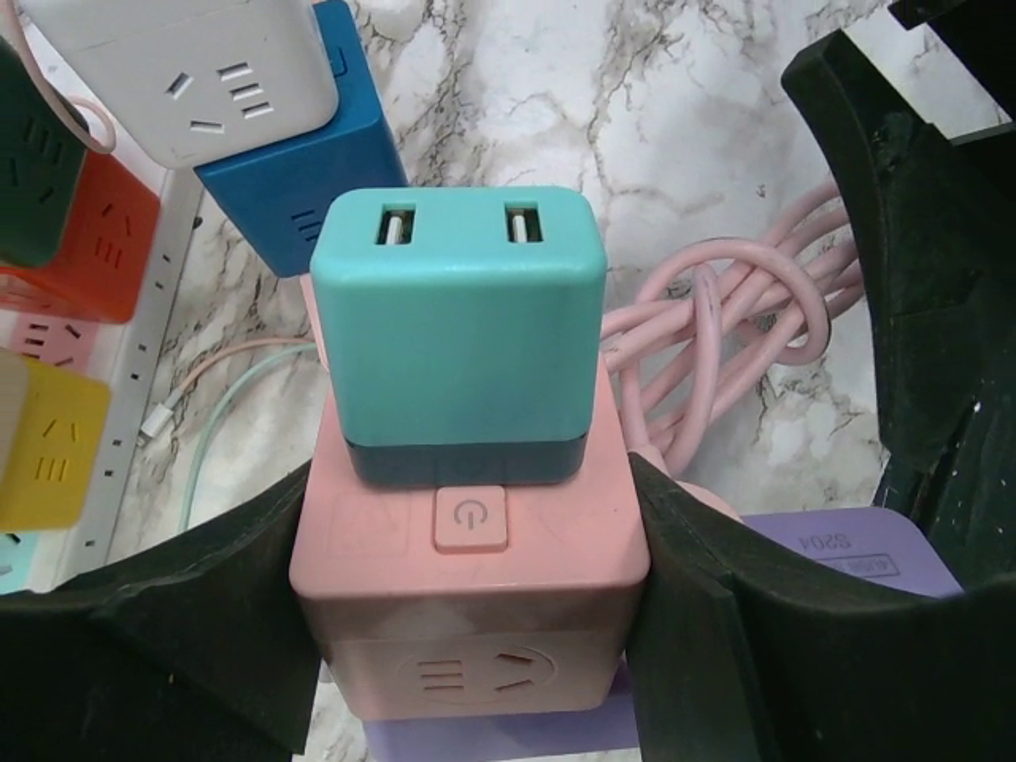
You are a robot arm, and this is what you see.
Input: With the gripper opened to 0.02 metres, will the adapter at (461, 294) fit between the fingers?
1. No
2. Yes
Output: 1. No
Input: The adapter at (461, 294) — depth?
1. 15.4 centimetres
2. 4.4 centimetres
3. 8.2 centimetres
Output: 3. 8.2 centimetres
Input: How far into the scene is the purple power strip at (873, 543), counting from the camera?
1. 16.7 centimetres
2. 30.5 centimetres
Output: 1. 16.7 centimetres
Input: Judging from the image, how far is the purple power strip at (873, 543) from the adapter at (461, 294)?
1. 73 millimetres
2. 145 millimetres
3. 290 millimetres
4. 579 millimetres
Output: 2. 145 millimetres
